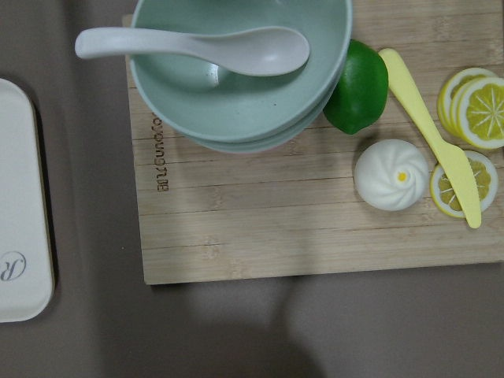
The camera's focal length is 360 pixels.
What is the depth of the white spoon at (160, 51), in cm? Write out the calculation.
Real size ≈ 14.7 cm
Edge pixels: (75, 51), (309, 51)
Size in the image = 309 − 75 = 234 px
Distance from the camera = focal length × real size / size in the image = 360 × 14.7 / 234 = 22.6 cm
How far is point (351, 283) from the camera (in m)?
0.345
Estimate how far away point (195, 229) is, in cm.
32.7
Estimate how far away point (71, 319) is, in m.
0.348
